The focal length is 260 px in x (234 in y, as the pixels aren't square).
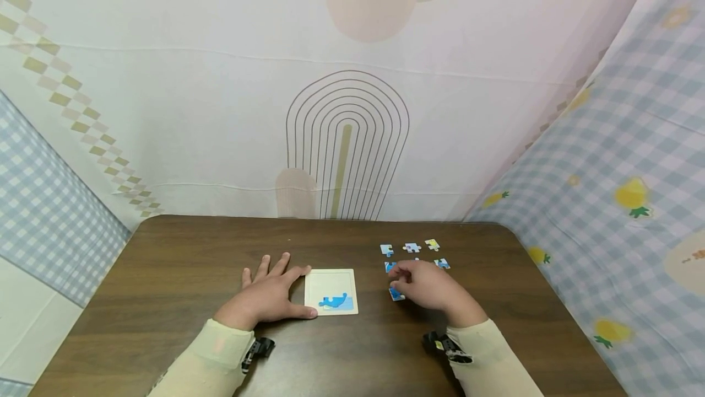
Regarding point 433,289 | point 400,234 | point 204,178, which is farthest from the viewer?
point 400,234

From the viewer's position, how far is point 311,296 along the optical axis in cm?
55.2

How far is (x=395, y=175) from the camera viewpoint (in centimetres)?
61.7

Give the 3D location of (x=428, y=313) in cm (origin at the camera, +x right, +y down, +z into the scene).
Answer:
(16.4, 26.8, 55.4)

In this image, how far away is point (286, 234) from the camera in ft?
2.190

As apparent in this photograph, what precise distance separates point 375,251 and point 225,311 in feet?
1.189

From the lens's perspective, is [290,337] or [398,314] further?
[398,314]

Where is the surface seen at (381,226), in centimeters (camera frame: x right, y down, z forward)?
(8.6, 8.5, 72.8)

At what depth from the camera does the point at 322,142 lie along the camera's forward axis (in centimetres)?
53.7

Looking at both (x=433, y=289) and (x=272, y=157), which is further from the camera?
(x=272, y=157)

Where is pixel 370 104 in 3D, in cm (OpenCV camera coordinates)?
(3.6, -19.2, 48.2)

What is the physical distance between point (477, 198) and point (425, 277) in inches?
14.06

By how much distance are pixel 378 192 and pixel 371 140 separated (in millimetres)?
162

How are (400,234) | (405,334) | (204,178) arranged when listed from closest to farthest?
(405,334) < (204,178) < (400,234)

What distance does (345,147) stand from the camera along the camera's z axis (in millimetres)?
559

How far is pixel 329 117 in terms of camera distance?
0.500 m

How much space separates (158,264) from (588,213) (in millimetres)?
942

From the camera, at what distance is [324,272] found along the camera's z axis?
1.946 feet

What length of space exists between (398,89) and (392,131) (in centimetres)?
8.9

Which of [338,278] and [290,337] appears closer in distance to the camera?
[290,337]

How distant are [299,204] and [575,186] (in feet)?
2.175

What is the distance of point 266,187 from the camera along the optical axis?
0.613m

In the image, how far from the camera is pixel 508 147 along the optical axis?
59.4 cm
